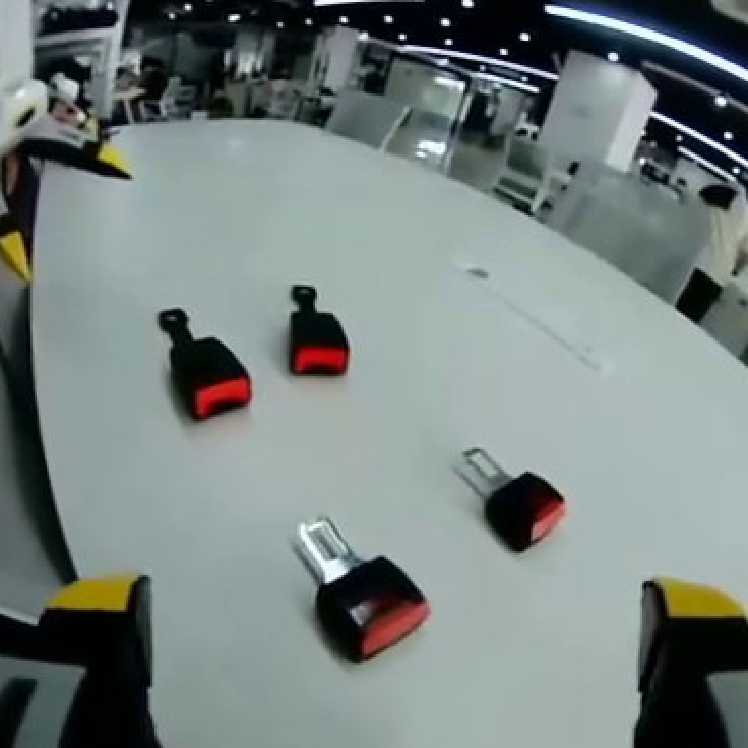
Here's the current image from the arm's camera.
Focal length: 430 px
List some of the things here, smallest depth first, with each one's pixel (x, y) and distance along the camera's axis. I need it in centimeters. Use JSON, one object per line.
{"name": "black red seat belt buckle", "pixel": [362, 608], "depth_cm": 20.0}
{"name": "black red seat belt buckle", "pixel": [523, 509], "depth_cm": 27.4}
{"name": "black red seat belt buckle", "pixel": [208, 377], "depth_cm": 28.8}
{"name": "black red seat belt buckle", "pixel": [318, 342], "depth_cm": 35.5}
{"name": "gray chair", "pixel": [651, 238], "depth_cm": 94.5}
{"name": "gray chair", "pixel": [360, 116], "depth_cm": 163.5}
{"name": "gray chair", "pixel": [523, 181], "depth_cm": 333.4}
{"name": "white pillar", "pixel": [600, 110], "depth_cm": 399.9}
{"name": "white pillar", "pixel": [340, 45], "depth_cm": 473.8}

